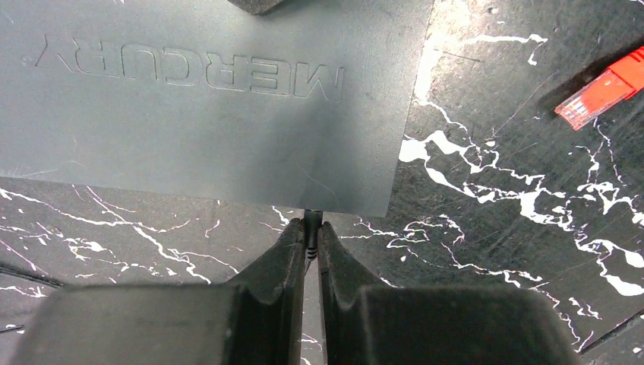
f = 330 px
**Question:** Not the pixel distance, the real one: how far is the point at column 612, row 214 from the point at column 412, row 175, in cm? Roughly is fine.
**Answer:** 10

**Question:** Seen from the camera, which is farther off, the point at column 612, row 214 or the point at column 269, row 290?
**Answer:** point at column 612, row 214

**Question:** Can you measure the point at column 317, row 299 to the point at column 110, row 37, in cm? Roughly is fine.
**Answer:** 16

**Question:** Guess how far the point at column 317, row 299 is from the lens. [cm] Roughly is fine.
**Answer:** 19

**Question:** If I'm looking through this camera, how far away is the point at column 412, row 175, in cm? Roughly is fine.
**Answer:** 15

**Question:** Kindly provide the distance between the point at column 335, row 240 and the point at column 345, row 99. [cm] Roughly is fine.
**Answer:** 5

